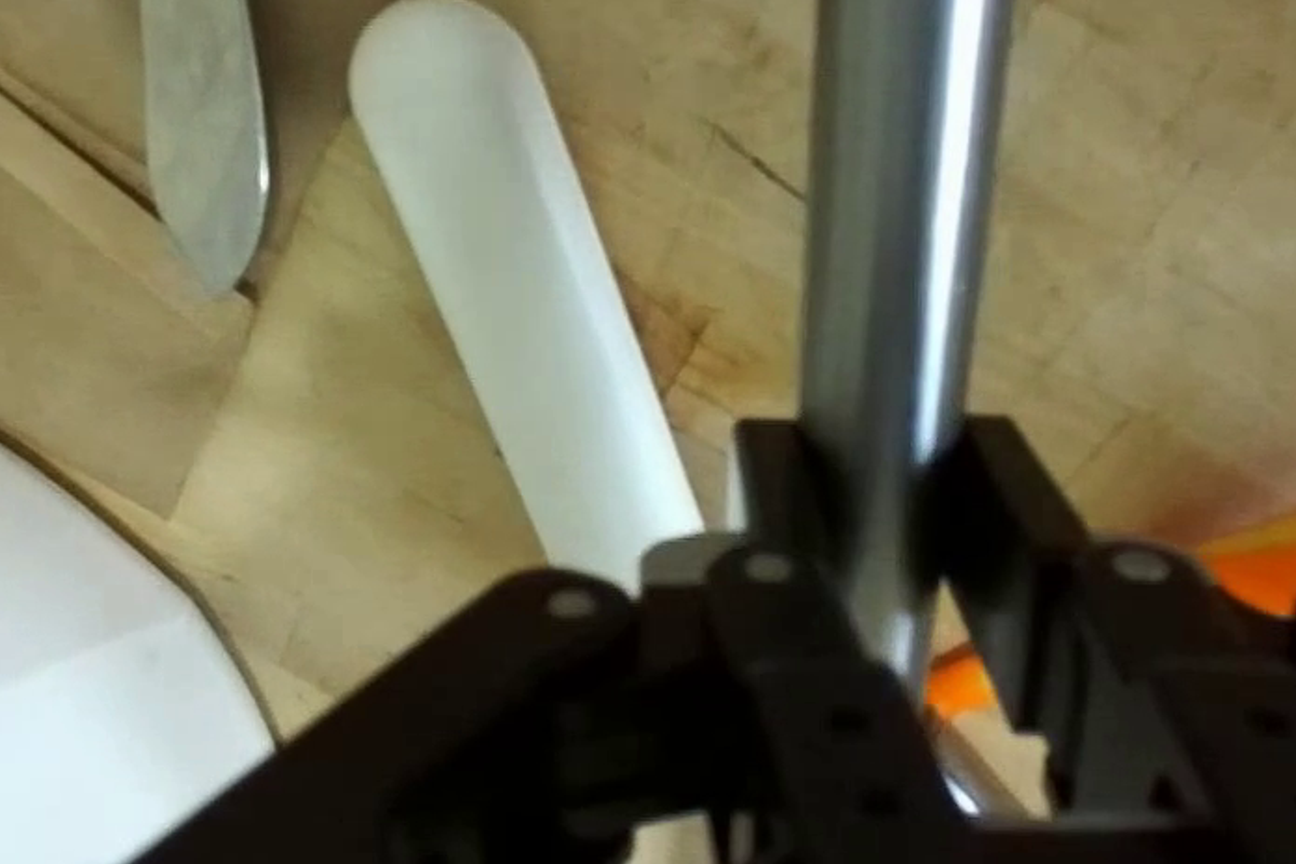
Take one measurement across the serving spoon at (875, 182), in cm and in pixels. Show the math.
Real size ≈ 1.9 cm
Opposite edges: (811, 179), (992, 188)
Size in pixels = sqrt((992 - 811)^2 + (188 - 179)^2) = 181 px
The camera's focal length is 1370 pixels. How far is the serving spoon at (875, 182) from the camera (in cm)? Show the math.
Depth = focal length * real size / size in pixels = 1370 * 1.9 / 181 = 14.4 cm
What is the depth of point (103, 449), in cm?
28.4
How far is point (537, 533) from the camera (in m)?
0.24
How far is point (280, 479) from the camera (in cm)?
27.2
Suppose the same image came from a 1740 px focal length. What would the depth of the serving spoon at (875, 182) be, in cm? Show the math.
Depth = focal length * real size / size in pixels = 1740 * 1.9 / 181 = 18.3 cm
